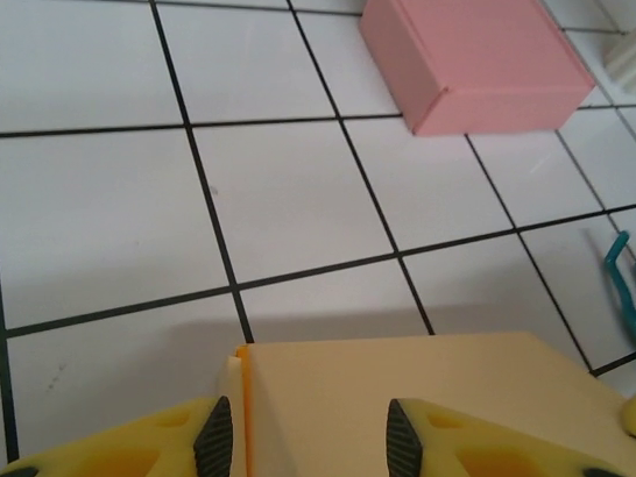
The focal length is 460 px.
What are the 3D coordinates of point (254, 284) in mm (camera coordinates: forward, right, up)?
(230, -32, -23)

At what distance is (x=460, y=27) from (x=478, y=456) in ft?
1.057

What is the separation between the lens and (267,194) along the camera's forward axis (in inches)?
10.12

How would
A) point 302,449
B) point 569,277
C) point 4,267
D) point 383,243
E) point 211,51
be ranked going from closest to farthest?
point 302,449 < point 4,267 < point 383,243 < point 211,51 < point 569,277

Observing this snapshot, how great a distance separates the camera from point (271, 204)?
25.6cm

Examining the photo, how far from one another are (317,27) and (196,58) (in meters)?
0.103

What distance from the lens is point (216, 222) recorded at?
238 mm

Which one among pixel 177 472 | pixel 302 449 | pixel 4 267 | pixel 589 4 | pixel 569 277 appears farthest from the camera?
pixel 589 4

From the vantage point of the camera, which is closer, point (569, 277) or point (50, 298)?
point (50, 298)

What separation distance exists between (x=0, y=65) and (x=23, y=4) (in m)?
0.049

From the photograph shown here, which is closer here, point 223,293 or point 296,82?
point 223,293

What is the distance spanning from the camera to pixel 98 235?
213mm

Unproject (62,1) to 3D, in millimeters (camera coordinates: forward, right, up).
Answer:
(268, -151, 140)

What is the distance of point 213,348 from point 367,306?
0.085 m

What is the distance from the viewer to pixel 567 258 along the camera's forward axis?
32.0 cm

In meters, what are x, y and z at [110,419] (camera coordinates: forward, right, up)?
(0.180, -0.084, -0.073)

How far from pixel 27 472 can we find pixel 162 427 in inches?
0.78

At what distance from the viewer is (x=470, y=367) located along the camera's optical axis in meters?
0.212

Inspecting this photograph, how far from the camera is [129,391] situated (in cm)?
18.8

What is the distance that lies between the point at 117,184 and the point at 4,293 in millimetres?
72

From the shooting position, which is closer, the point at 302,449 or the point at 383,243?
the point at 302,449

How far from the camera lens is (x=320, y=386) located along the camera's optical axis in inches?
7.10

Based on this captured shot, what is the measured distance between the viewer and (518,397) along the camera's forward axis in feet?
0.628
